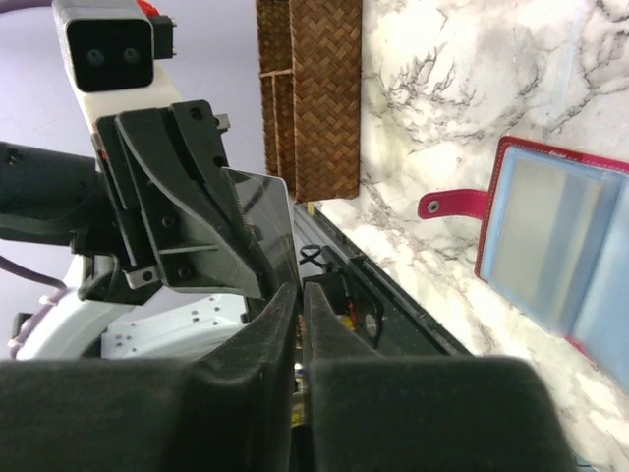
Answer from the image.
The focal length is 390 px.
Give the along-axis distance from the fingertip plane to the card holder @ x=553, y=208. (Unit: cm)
~6.5 centimeters.
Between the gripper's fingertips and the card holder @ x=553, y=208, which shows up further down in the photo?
The gripper's fingertips.
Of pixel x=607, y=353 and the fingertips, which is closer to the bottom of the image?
Pixel x=607, y=353.
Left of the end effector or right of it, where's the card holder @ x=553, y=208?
Right.
